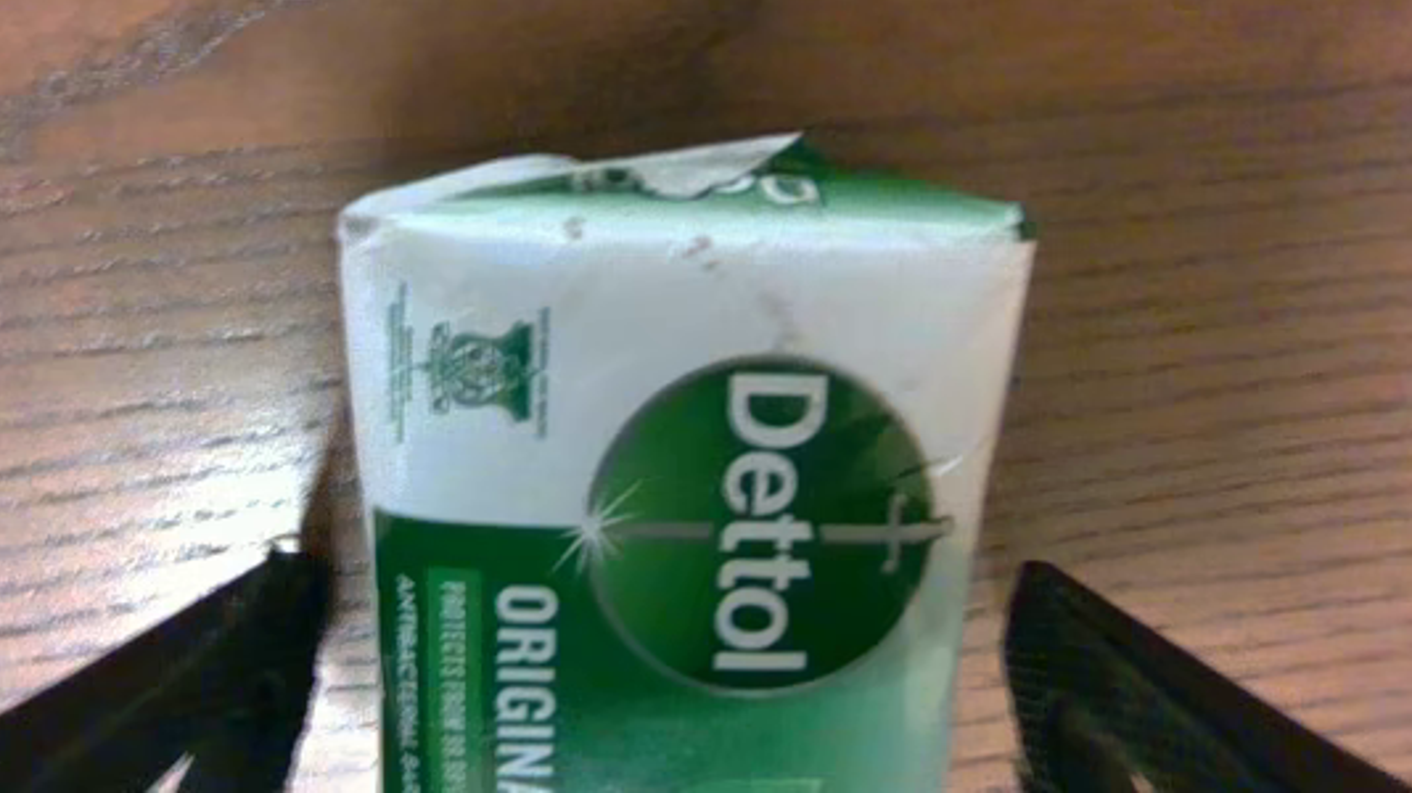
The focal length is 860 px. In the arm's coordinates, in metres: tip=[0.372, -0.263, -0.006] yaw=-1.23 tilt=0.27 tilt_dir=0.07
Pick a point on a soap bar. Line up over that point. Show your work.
Soap bar: at (707, 477)
Spot straight below the gripper: (656, 628)
Error right in the picture: about 0.002 m
Error up in the picture: about 0.027 m
Picture right, in the arm's axes = (cos(yaw), sin(yaw)) = (cos(-1.23), sin(-1.23)) = (0.334, -0.942)
Picture up, in the arm's axes = (-sin(yaw), cos(yaw)) = (0.942, 0.334)
Move = error right * picture right + error up * picture up = 0.002 * (0.334, -0.942) + 0.027 * (0.942, 0.334) = (0.026, 0.007) m
New position = tip + move = (0.372, -0.263) + (0.026, 0.007) = (0.398, -0.256) m
Length of the move = sqrt(0.026^2 + 0.007^2) = 0.027 m
Lined up before moving (within 0.02 m)? 0.027 >= 0.02, so no
